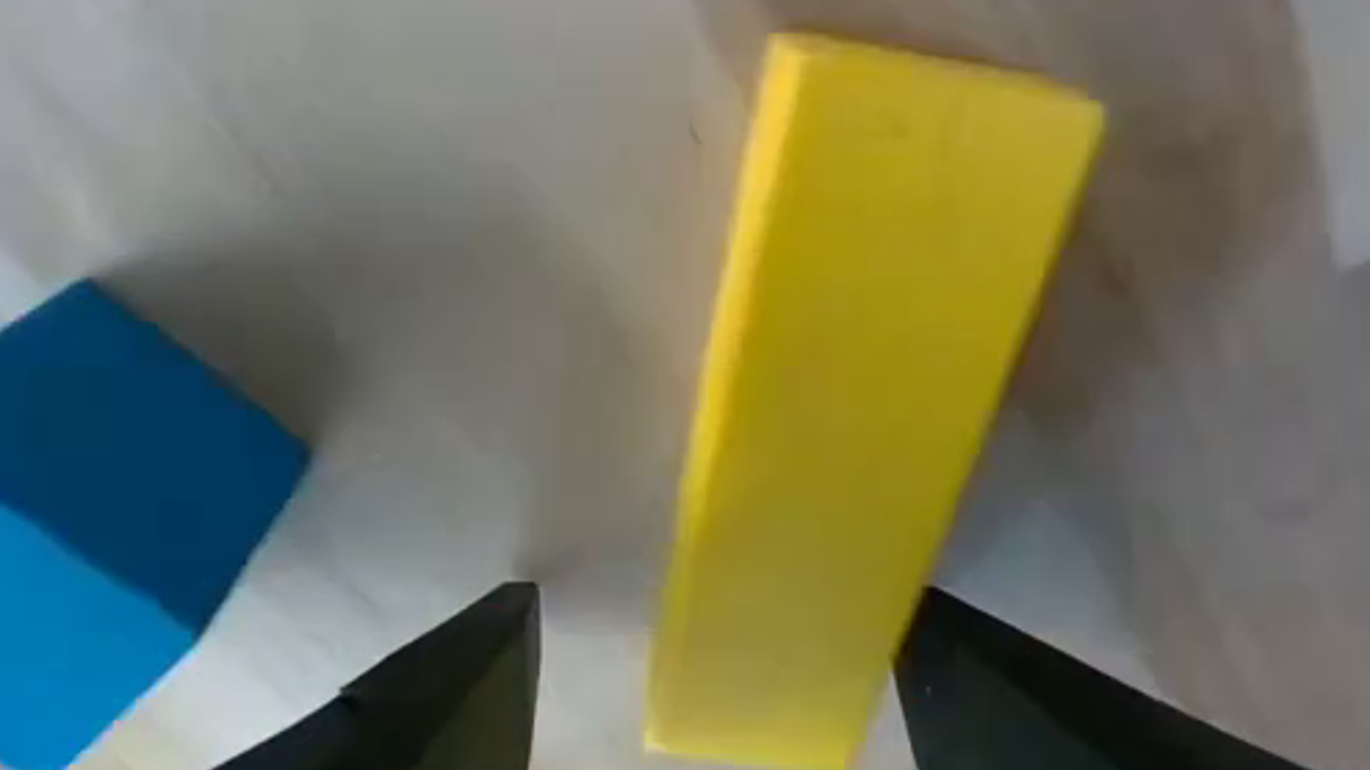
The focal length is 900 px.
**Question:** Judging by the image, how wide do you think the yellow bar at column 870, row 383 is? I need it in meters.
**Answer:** 0.026 meters

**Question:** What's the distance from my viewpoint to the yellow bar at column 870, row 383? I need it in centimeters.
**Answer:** Its depth is about 7.8 centimeters.

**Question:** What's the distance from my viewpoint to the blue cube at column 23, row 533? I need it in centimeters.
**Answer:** The camera is 7.1 centimeters from the blue cube at column 23, row 533.

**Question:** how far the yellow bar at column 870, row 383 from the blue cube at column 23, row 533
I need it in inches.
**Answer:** About 2.8 inches apart.

